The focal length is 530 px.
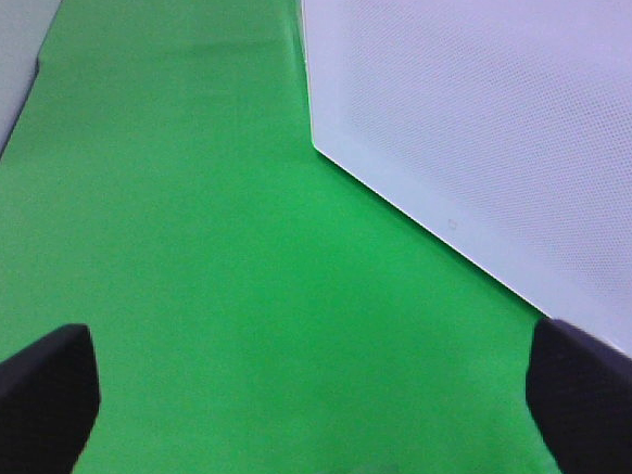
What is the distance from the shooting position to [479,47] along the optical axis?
315 millimetres

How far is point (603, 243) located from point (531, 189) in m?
0.052

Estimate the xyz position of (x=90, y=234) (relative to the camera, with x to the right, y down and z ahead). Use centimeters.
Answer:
(-20.3, -0.2, 48.5)

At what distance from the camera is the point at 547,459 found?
0.335 metres

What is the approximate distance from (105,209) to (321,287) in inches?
8.91

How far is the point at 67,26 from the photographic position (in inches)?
29.78

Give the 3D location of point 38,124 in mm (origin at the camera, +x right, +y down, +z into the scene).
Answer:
(-313, -128, 607)

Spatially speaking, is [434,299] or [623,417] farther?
[434,299]

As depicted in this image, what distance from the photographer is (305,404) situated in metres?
0.365

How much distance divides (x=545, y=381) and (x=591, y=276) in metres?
0.256

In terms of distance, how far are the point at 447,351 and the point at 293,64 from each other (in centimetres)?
41.9

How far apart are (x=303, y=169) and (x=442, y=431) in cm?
27.7

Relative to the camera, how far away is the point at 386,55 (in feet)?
1.248

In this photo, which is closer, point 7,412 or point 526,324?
point 7,412

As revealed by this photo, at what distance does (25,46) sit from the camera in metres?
0.678

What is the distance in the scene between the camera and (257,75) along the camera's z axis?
2.118 feet

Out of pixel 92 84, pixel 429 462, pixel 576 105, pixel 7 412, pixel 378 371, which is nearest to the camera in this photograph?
pixel 7 412

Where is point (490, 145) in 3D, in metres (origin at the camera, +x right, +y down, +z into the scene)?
(0.113, -0.059, 0.348)

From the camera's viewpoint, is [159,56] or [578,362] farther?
[159,56]

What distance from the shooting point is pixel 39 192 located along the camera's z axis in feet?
1.735

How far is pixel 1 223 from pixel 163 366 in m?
0.238

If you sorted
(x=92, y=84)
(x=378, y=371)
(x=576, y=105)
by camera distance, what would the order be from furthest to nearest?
(x=92, y=84) > (x=378, y=371) > (x=576, y=105)

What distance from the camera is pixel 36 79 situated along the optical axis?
0.671 meters
